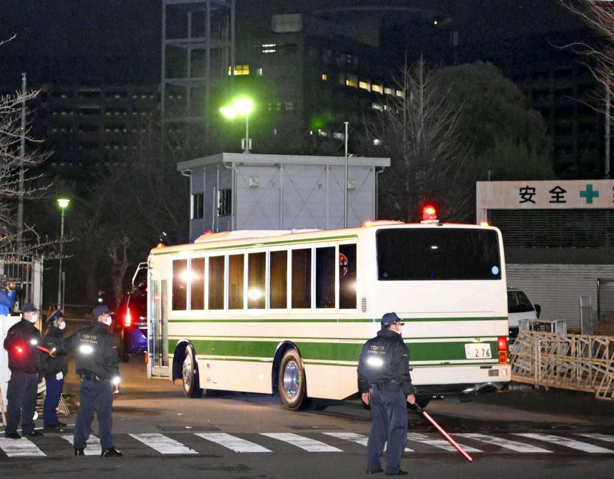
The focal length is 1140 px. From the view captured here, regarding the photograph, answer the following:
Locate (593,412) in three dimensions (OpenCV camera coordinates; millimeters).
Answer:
(4647, 2808, 18500)

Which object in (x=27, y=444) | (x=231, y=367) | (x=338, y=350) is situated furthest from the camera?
(x=231, y=367)

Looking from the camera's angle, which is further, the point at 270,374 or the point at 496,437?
the point at 270,374

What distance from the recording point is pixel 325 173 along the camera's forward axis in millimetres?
48312

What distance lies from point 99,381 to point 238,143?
60788 millimetres

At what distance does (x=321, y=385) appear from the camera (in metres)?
17.1

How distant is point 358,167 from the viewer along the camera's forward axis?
1909 inches

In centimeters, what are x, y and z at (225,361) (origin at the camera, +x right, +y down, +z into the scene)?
(-143, 212, 1986)

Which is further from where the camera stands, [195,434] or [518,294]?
[518,294]

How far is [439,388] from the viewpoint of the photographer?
53.5 feet

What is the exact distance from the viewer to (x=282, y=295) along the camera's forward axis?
18.3m

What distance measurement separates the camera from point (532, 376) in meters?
23.7

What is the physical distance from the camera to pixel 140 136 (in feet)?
245

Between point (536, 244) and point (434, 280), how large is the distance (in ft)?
90.7

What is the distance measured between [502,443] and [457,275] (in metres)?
3.60

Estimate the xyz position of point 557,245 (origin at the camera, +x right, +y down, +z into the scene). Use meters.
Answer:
(9.51, 0.22, 43.31)

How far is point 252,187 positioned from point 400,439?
36.2m

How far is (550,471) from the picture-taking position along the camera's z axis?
1132 centimetres

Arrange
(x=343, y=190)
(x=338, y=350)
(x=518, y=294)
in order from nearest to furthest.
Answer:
(x=338, y=350) < (x=518, y=294) < (x=343, y=190)

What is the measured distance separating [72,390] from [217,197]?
25.9m

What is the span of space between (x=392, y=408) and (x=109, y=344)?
3.25 metres

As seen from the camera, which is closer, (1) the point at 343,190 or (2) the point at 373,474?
(2) the point at 373,474

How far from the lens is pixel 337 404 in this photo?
65.2 feet
